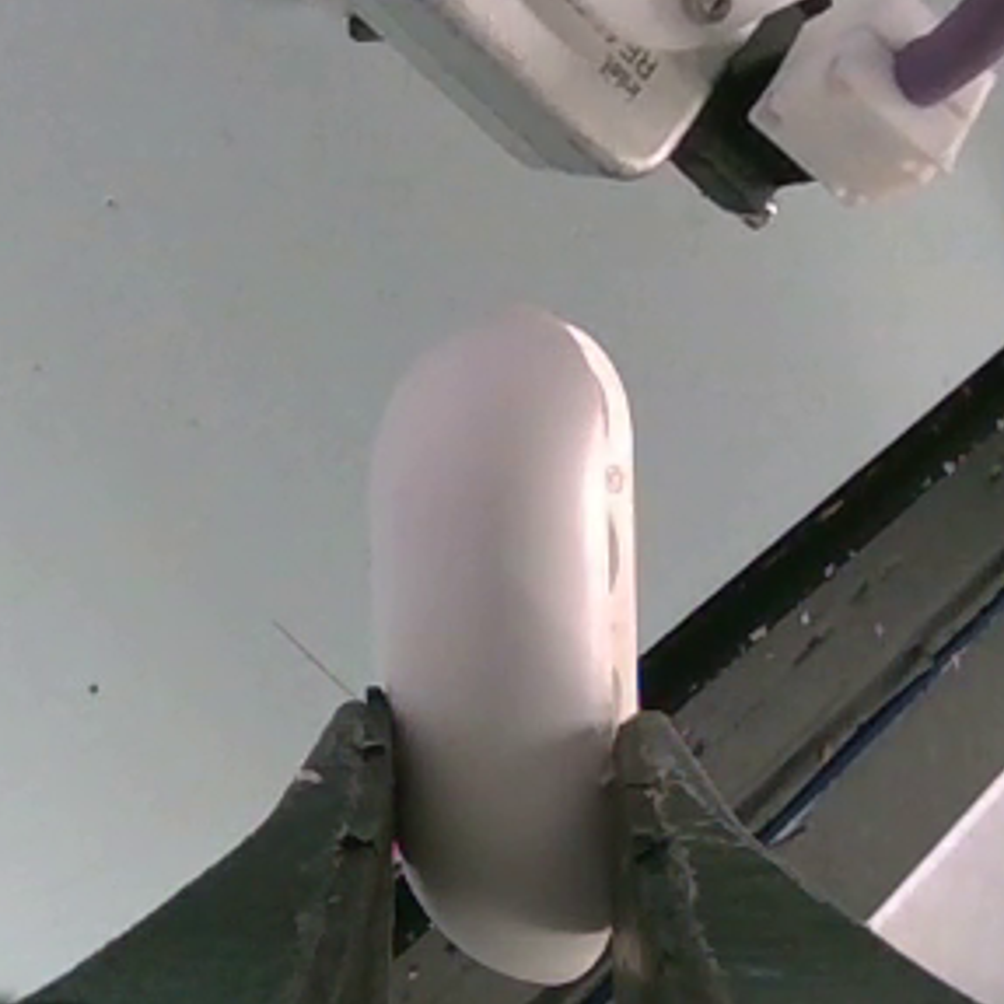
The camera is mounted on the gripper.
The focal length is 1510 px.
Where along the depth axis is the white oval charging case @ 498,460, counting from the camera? Somewhere near 13.6 centimetres.
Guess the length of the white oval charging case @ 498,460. I'd put the white oval charging case @ 498,460 at 6.2 centimetres.
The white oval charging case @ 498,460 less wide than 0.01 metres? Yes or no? No.
